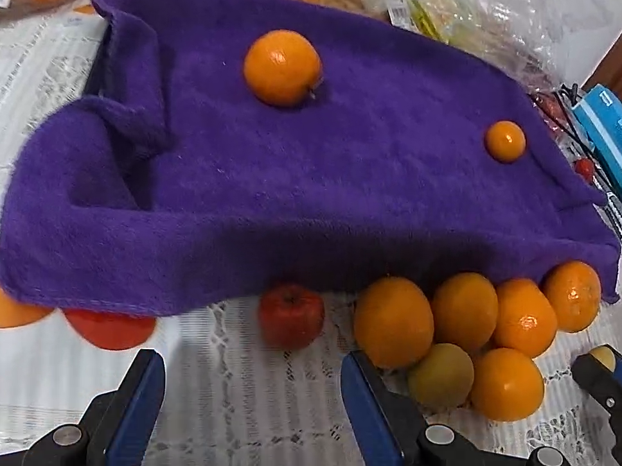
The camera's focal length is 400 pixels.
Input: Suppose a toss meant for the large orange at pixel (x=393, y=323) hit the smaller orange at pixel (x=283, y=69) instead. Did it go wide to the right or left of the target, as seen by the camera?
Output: left
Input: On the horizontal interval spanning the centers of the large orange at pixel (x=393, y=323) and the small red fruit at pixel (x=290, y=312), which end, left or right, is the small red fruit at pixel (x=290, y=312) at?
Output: left
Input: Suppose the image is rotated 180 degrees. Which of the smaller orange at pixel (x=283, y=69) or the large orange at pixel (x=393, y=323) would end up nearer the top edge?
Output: the large orange
